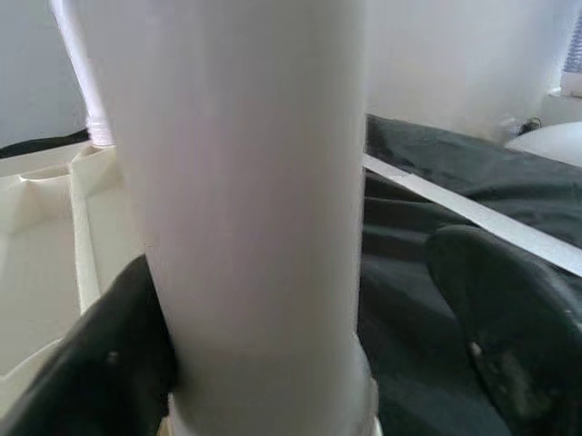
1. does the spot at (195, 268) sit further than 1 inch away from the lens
Yep
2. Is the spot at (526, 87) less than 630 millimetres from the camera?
Nope
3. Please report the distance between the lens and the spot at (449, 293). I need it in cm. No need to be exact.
8 centimetres
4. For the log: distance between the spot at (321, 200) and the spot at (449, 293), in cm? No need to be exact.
4 centimetres
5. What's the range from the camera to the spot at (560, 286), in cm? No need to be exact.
6 centimetres
